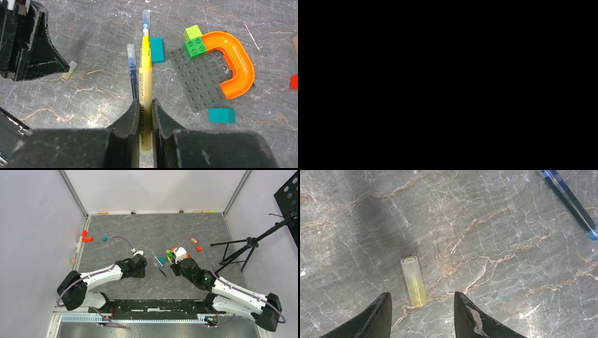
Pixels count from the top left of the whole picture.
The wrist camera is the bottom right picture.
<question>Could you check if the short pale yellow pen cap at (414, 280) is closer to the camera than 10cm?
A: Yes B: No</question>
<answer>B: No</answer>
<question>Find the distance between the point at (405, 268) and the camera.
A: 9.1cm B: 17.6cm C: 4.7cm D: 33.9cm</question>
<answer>B: 17.6cm</answer>
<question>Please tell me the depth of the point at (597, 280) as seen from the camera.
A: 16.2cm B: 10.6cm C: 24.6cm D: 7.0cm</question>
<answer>C: 24.6cm</answer>
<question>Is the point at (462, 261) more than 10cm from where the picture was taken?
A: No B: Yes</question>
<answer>B: Yes</answer>
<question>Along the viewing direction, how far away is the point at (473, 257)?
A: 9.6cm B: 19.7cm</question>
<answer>B: 19.7cm</answer>
